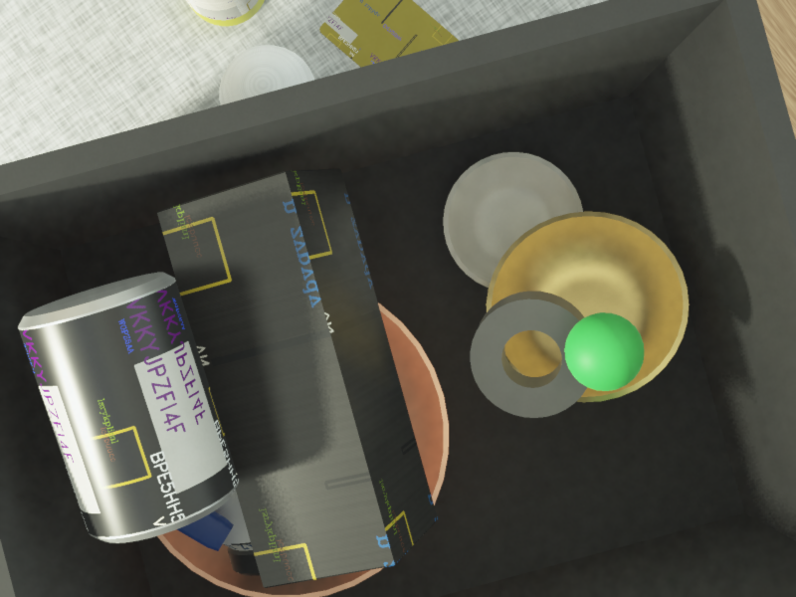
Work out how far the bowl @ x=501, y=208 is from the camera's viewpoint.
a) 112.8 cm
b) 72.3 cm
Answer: b
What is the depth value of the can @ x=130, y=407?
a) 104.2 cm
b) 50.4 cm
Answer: b
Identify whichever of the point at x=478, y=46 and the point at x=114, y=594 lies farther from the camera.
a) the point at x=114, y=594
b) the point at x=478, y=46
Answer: a
